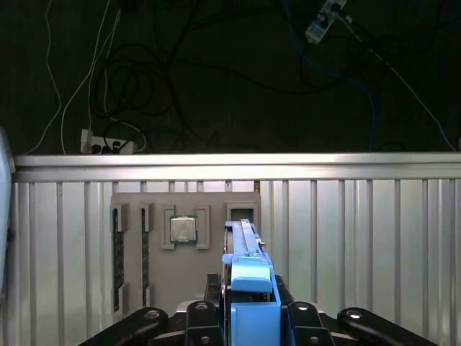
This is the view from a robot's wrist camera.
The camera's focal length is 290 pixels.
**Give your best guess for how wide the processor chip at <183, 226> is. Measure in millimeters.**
Approx. 34 mm

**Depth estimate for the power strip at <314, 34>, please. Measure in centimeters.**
Approx. 123.6 cm

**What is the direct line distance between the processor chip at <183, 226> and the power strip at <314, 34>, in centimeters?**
Approx. 118.0 cm

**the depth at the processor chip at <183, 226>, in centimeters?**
Approx. 37.9 cm

